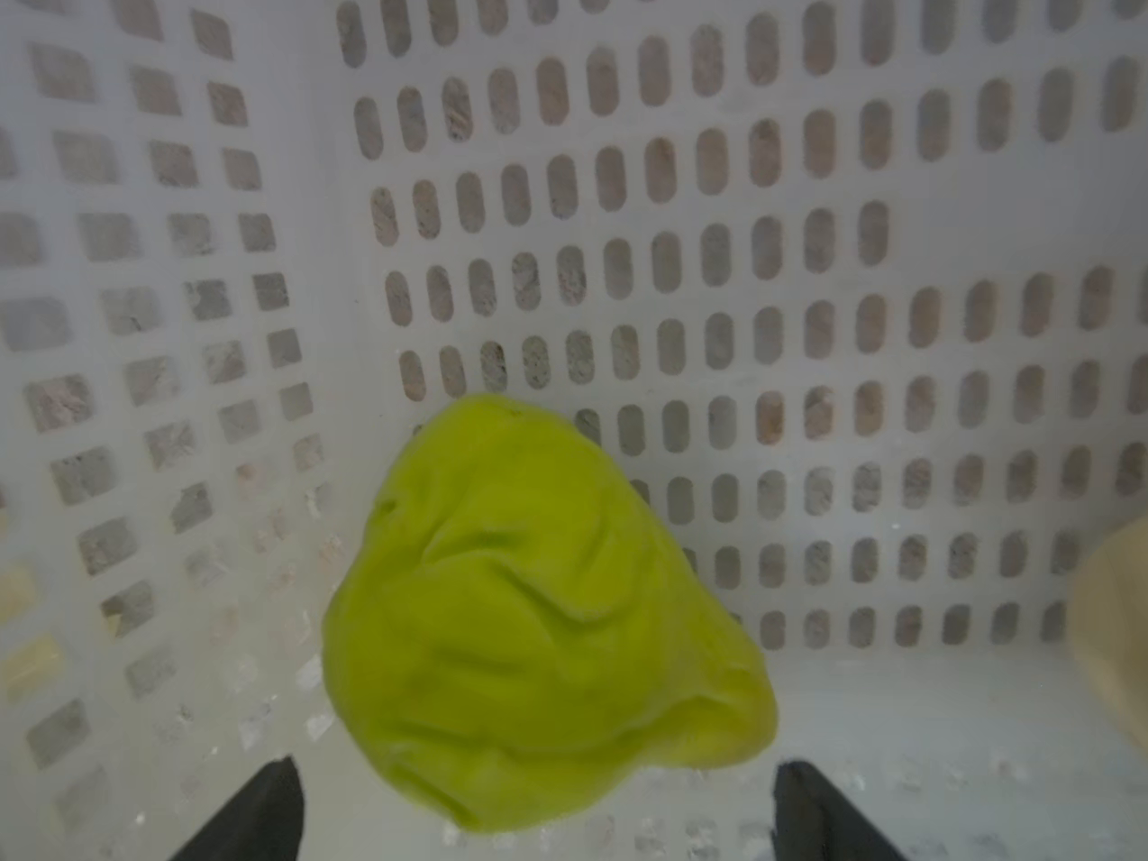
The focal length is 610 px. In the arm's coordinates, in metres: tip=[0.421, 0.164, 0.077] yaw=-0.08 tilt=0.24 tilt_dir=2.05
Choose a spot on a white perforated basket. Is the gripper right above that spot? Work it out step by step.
White perforated basket: pixel (749, 191)
Going straight down, the gripper lands at: (578, 620)
Offset right in the image ≈ 0.031 m
Offset up in the image ≈ 0.089 m
Image right, in the arm's axes = (cos(yaw), sin(yaw)) = (cos(-0.08), sin(-0.08)) = (0.997, -0.080)
Image up, in the arm's axes = (-sin(yaw), cos(yaw)) = (0.080, 0.997)
Move = offset right × image right + offset up × image up = 0.031 × (0.997, -0.080) + 0.089 × (0.080, 0.997) = (0.038, 0.086) m
New position = tip + move = (0.421, 0.164) + (0.038, 0.086) = (0.459, 0.250) m
Length of the move = √(0.038² + 0.086²) = 0.094 m
Lined up (within 0.02 m)? 0.094 ≥ 0.02, so no
